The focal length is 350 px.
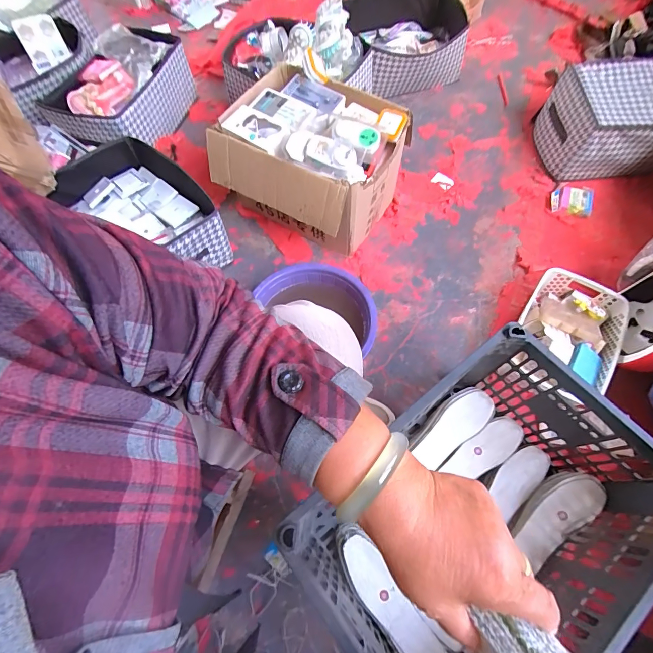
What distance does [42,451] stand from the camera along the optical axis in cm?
17.4

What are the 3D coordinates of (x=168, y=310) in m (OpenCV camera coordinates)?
(-0.111, -0.011, 0.247)

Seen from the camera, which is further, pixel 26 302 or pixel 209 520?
pixel 209 520

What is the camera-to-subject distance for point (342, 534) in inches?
25.53

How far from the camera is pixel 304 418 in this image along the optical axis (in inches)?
9.71

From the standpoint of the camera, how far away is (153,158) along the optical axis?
98.4 cm

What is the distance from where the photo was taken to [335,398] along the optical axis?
250 mm

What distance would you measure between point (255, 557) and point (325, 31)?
1.363m

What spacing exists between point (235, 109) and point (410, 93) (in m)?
0.764

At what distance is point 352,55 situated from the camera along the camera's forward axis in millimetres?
1076

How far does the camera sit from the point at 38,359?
0.539ft

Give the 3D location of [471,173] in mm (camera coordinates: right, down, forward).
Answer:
(460, -485, 1116)

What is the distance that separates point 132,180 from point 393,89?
0.930 m

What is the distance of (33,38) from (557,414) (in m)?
1.943

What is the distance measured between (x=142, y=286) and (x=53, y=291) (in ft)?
0.201

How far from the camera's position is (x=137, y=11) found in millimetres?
1914

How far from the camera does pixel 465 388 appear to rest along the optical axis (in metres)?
0.771

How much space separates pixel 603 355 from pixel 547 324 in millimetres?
143

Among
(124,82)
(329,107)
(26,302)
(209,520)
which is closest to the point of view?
(26,302)

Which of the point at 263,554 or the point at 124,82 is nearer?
the point at 263,554

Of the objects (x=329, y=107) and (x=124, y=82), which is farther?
(x=124, y=82)

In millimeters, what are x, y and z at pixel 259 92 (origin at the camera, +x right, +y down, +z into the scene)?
(-159, -558, 839)

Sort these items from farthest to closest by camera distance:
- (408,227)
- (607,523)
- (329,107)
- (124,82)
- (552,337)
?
1. (124,82)
2. (408,227)
3. (329,107)
4. (552,337)
5. (607,523)
